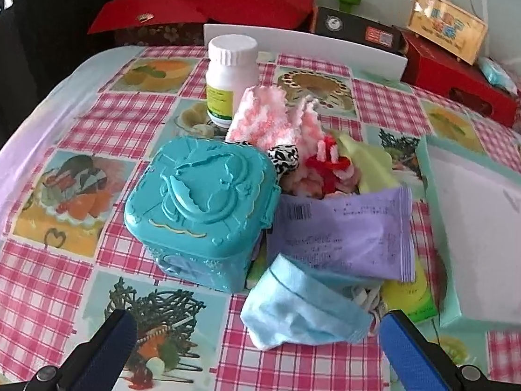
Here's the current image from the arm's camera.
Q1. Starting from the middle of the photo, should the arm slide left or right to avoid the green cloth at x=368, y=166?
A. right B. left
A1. B. left

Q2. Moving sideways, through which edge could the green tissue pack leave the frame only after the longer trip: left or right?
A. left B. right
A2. A. left

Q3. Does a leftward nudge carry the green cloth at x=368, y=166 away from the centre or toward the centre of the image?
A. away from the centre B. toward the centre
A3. B. toward the centre

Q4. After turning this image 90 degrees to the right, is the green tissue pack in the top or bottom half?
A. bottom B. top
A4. A. bottom

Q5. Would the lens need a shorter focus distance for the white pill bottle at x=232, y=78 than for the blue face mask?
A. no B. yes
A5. A. no

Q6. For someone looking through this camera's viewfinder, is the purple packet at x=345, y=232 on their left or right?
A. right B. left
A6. A. right

